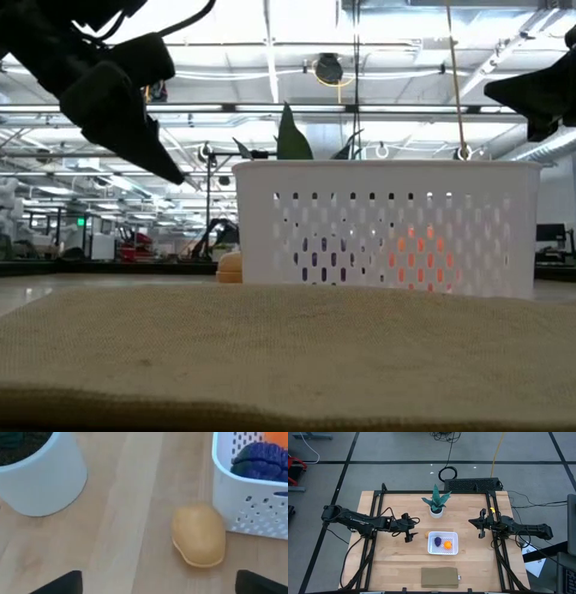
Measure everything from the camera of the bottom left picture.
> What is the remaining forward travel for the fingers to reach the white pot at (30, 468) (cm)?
12.6
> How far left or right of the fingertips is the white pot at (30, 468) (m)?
left: 0.105
